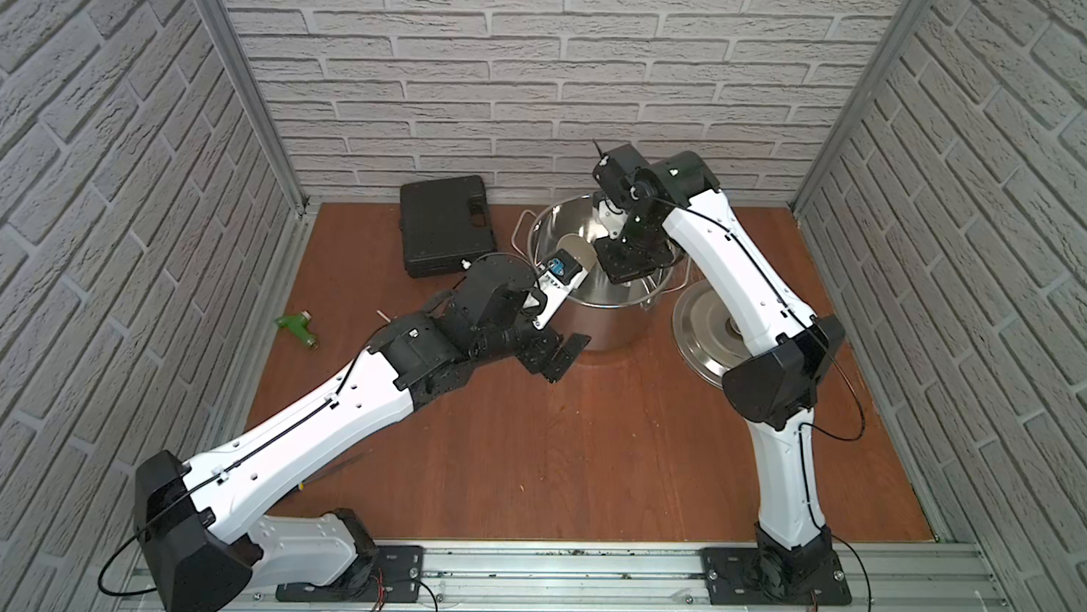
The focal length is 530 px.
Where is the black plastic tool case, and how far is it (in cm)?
(435, 214), 114.9 cm
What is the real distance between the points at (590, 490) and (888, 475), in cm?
48.9
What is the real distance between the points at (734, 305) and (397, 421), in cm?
36.9
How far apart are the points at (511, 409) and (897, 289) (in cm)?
72.5
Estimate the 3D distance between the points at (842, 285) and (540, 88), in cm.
75.8
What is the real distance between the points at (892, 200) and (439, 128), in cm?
88.6
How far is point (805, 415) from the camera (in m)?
0.593
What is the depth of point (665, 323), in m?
1.030
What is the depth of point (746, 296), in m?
0.546
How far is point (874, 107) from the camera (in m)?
1.021
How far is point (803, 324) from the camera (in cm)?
53.2
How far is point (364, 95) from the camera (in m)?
1.054
